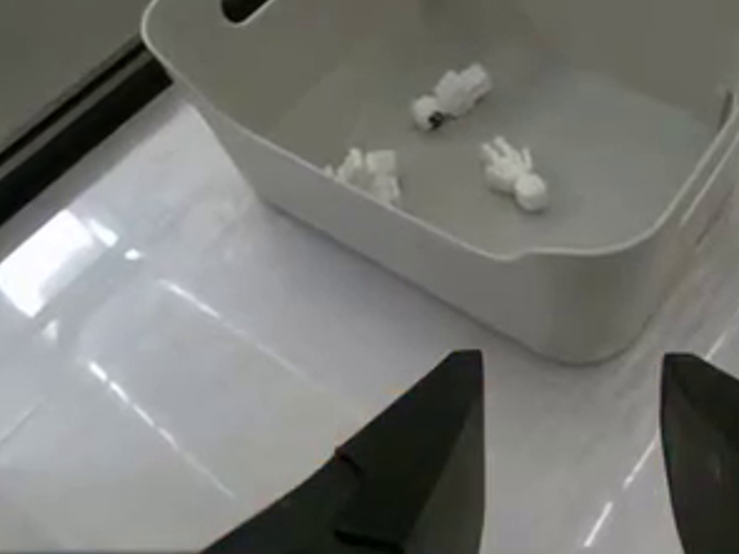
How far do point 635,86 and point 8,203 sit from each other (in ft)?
0.866

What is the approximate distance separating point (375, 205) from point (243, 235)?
0.093 metres

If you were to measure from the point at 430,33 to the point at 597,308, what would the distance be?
0.604 feet

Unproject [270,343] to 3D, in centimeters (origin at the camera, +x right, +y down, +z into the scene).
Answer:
(-3.4, 2.3, 30.1)

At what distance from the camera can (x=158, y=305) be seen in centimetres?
32.1

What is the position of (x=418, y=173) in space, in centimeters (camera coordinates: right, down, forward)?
(2.0, -4.2, 32.4)

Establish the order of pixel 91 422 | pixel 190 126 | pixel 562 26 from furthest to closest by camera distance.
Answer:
pixel 190 126
pixel 562 26
pixel 91 422

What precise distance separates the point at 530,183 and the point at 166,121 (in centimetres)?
17.2

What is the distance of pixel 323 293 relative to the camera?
308 millimetres

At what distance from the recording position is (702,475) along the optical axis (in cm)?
8.4

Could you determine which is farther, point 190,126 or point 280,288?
point 190,126

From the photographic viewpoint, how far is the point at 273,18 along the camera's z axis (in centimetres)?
32.6

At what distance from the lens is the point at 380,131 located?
33.9 cm

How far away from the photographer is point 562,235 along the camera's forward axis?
29.4cm

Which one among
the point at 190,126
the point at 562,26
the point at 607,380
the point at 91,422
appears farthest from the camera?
the point at 190,126

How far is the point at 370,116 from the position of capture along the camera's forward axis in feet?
1.132

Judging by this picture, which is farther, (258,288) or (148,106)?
(148,106)

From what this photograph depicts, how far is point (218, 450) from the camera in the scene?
283mm

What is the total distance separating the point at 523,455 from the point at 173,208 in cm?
17.8

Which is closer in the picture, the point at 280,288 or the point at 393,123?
the point at 280,288

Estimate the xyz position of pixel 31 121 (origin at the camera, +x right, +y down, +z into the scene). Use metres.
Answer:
(-0.144, -0.068, 0.374)

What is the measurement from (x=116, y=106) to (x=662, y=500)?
0.924 feet

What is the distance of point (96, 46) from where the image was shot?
1809mm
